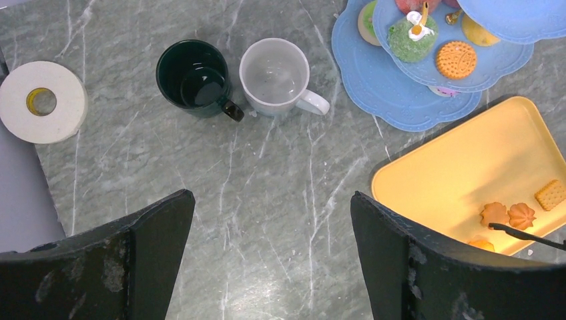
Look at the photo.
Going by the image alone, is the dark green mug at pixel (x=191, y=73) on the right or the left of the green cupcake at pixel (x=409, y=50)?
left

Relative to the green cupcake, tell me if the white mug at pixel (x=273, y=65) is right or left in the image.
left

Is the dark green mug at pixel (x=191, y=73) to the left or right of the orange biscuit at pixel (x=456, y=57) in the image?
left

